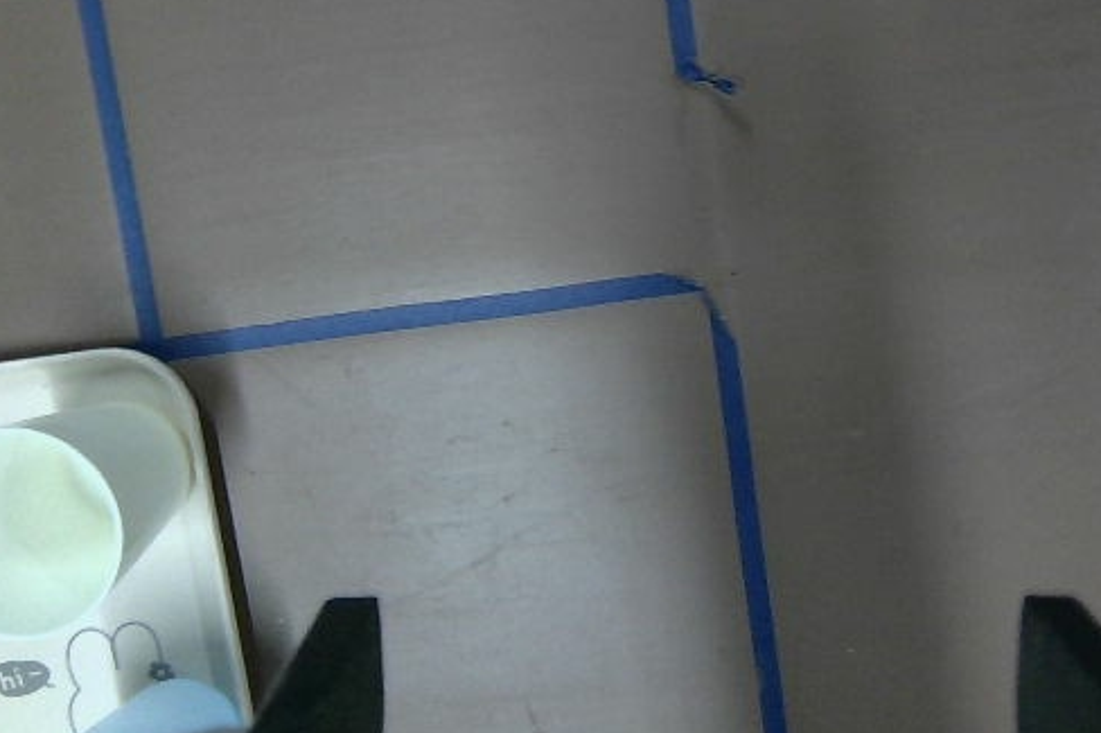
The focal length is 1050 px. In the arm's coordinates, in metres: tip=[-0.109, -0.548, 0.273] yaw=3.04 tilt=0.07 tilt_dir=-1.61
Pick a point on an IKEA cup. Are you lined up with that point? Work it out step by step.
IKEA cup: pixel (32, 513)
Where the gripper would land: (667, 347)
Gap right in the image ≈ -0.275 m
Gap up in the image ≈ -0.067 m
Image right, in the arm's axes = (cos(yaw), sin(yaw)) = (cos(3.04), sin(3.04)) = (-0.995, 0.101)
Image up, in the arm's axes = (-sin(yaw), cos(yaw)) = (-0.101, -0.995)
Move = gap right × image right + gap up × image up = -0.275 × (-0.995, 0.101) + (-0.067) × (-0.101, -0.995) = (0.280, 0.039) m
Goal = tip + move = (-0.109, -0.548) + (0.280, 0.039) = (0.171, -0.509) m
Length of the move = √(0.280² + 0.039²) = 0.283 m
Lined up (within 0.02 m)? 0.283 ≥ 0.02, so no
